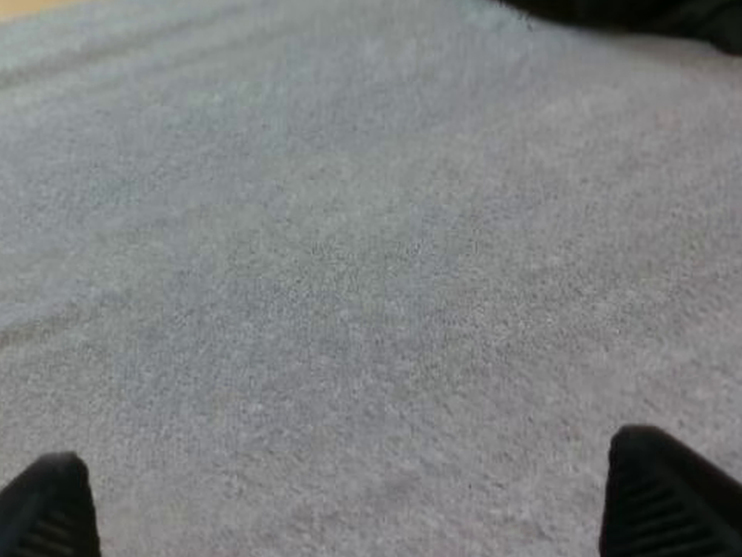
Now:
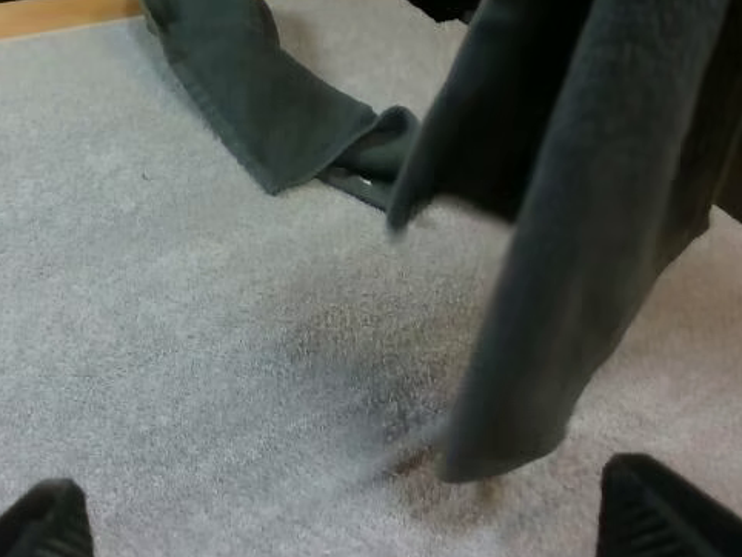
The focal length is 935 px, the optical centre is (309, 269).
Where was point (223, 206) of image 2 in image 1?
[619, 53]
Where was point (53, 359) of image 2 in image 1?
[438, 200]
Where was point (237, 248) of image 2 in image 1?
[636, 93]
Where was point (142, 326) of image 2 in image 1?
[530, 170]
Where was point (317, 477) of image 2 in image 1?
[741, 324]
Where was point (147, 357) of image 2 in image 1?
[536, 200]
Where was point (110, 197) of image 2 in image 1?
[493, 50]
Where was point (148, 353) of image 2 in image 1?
[537, 195]
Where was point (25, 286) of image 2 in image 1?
[410, 135]
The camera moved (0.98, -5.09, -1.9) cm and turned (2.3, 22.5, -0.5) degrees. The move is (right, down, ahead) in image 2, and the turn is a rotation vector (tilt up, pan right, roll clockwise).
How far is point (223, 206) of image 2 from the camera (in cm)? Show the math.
Match in image 1: (619, 53)
Lens distortion: small
With the camera's turn undone = (619, 53) rotated by (-2.3, -22.5, 0.5) degrees = (242, 103)
Shift in y = 103 − 206 = -103 px
Pixels from centre = 103 − 269 = -166 px
Depth = (focal length × move down − pixels from centre × move ahead) / shift = (935 × (-5.09) − (-166) × (-1.9)) / (-103) = (-4759.15 − 315.4) / (-103) = -5074.55 / (-103) = 49.3 cm
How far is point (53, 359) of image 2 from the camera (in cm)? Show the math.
Match in image 1: (438, 200)
Lens distortion: small
With the camera's turn undone = (438, 200) rotated by (-2.3, -22.5, 0.5) degrees = (65, 236)
Shift in y = 236 − 359 = -123 px
Pixels from centre = 236 − 269 = -33 px
Depth = (focal length × move down − pixels from centre × move ahead) / shift = (935 × (-5.09) − (-33) × (-1.9)) / (-123) = (-4759.15 − 62.7) / (-123) = -4821.85 / (-123) = 39.2 cm
